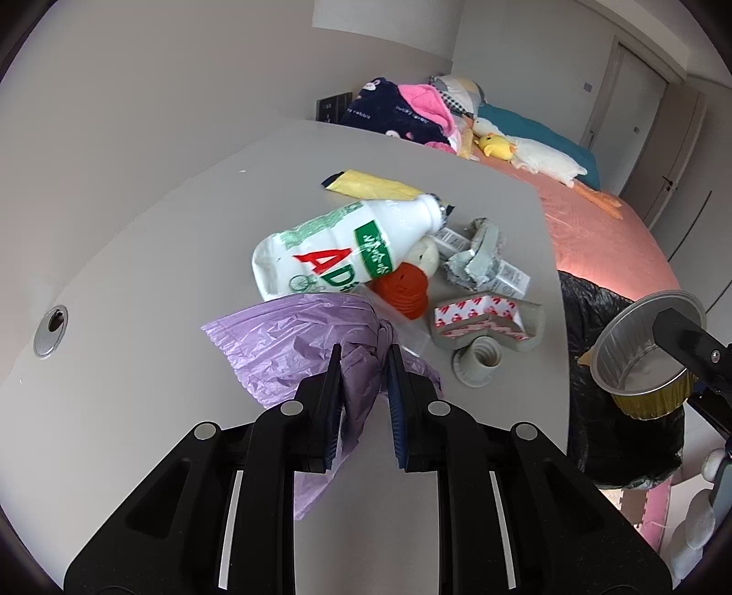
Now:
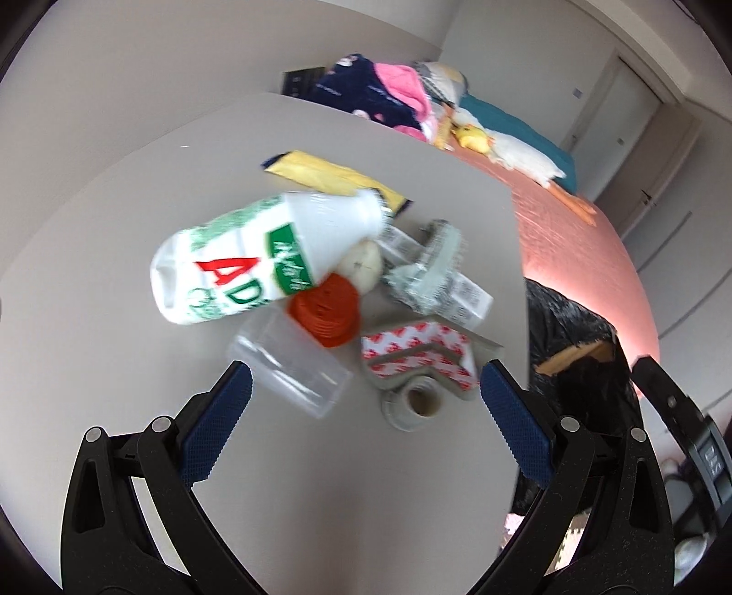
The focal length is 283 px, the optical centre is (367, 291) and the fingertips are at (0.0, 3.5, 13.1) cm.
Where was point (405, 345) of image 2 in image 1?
[466, 316]
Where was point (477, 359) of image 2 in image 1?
[524, 318]
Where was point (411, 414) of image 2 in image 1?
[477, 368]
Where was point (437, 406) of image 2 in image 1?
[497, 358]
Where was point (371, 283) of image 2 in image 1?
[432, 271]
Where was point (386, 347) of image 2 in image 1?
[452, 317]
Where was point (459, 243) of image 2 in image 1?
[499, 236]
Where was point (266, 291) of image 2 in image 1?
[357, 275]
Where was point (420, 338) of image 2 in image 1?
[477, 309]
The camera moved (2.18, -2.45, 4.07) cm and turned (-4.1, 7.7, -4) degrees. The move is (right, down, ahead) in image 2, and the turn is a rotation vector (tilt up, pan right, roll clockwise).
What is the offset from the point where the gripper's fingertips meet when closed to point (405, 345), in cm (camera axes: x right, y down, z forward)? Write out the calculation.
Same point in image 1: (466, 316)
Lens distortion: small
With the camera's turn undone = (466, 316) rotated by (4.1, -7.7, 4) degrees = (423, 300)
Parallax in y = 300 − 345 = -45 px
Pixels from centre = 300 − 291 = 9 px
Depth = (focal length × move down − pixels from centre × move ahead) / parallax = (283 × (-2.45) − 9 × 4.07) / (-45) = (-693.35 − 36.63) / (-45) = -729.98 / (-45) = 16.2 cm
Right of the camera = (x − centre x) × depth / focal length = (405 − 367) × 16.2 / 283 = 2.2 cm
Down from the camera = (y − centre y) × depth / focal length = (345 − 291) × 16.2 / 283 = 3.1 cm
Offset = (right, down, depth) − fingertips = (2.2, 3.1, 16.2) − (0.0, 3.5, 13.1) = (2.2, -0.4, 3.1) cm
Between the fingers? no
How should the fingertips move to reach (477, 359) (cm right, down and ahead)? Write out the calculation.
Same point in image 1: (524, 318)
Lens distortion: significant, but it mostly cancels in the depth
With the camera's turn undone = (524, 318) rotated by (4.1, -7.7, 4) degrees = (475, 306)
Parallax in y = 306 − 359 = -53 px
Pixels from centre = 306 − 291 = 15 px
Depth = (focal length × move down − pixels from centre × move ahead) / parallax = (283 × (-2.45) − 15 × 4.07) / (-53) = (-693.35 − 61.05) / (-53) = -754.4 / (-53) = 14.2 cm
Right of the camera ≈ 6.0 cm
Down from the camera ≈ 3.7 cm
Offset = (right, down, depth) − fingertips = (6.0, 3.7, 14.2) − (0.0, 3.5, 13.1) = (6.0, 0.2, 1.1) cm
Between the fingers? no
